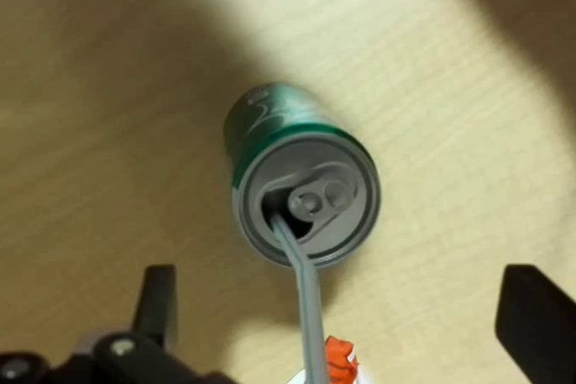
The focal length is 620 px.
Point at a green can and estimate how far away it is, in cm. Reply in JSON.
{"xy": [303, 177], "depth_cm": 22.5}
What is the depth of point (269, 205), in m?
0.229
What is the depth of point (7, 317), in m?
0.358
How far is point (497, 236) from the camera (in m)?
0.349
